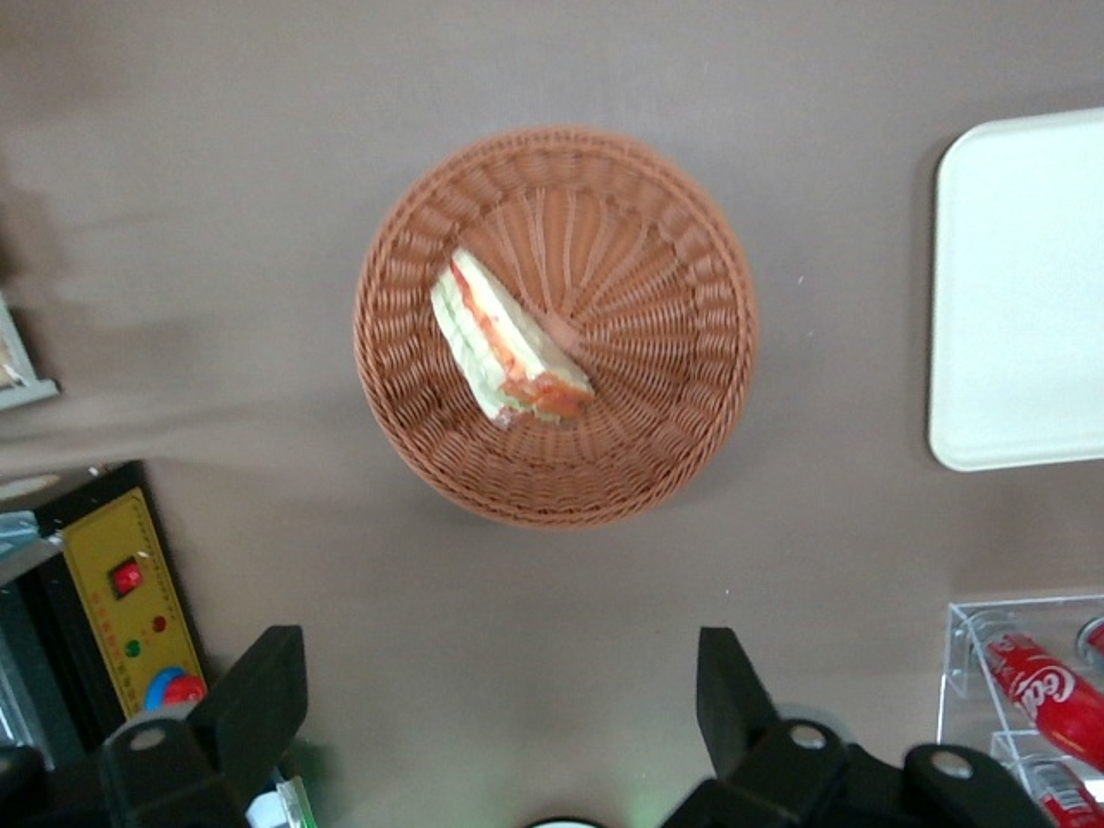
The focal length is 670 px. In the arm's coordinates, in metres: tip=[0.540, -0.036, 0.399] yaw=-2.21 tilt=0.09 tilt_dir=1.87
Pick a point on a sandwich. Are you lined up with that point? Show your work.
Sandwich: pixel (506, 340)
Spot straight below the gripper: (559, 394)
Offset right in the image ≈ -0.034 m
Offset up in the image ≈ 0.039 m
Image right, in the arm's axes = (cos(yaw), sin(yaw)) = (cos(-2.21), sin(-2.21)) = (-0.597, -0.803)
Image up, in the arm's axes = (-sin(yaw), cos(yaw)) = (0.803, -0.597)
Move = offset right · image right + offset up · image up = -0.034 · (-0.597, -0.803) + 0.039 · (0.803, -0.597) = (0.052, 0.004) m
Goal = tip + move = (0.540, -0.036) + (0.052, 0.004) = (0.592, -0.032) m
Distance to move = √(0.052² + 0.004²) = 0.052 m
Lined up (within 0.02 m)? 0.052 ≥ 0.02, so no
